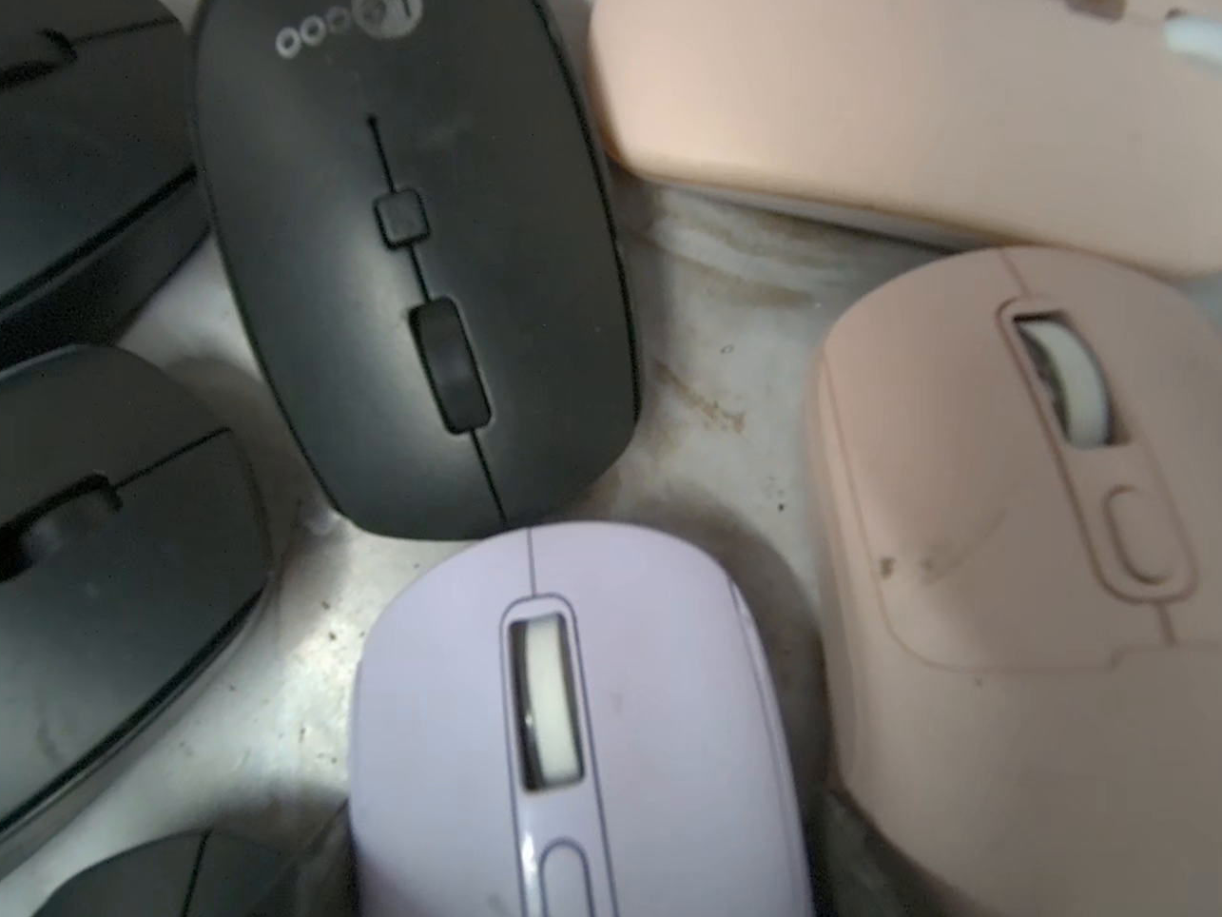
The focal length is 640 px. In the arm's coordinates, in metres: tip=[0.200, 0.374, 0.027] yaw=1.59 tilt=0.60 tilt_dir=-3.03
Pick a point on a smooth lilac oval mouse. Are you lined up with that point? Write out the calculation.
Smooth lilac oval mouse: pixel (574, 819)
Where the gripper would land if lowered straight down: (600, 831)
Error right in the picture ≈ -0.002 m
Error up in the picture ≈ 0.009 m
Picture right, in the arm's axes = (cos(yaw), sin(yaw)) = (cos(1.59), sin(1.59)) = (-0.019, 1.000)
Picture up, in the arm's axes = (-sin(yaw), cos(yaw)) = (-1.000, -0.019)
Move = error right · picture right + error up · picture up = -0.002 · (-0.019, 1.000) + 0.009 · (-1.000, -0.019) = (-0.009, -0.002) m
Goal = tip + move = (0.200, 0.374) + (-0.009, -0.002) = (0.191, 0.372) m
Distance to move = √((-0.009)² + (-0.002)²) = 0.009 m
Lined up (within 0.02 m)? 0.009 < 0.02, so yes
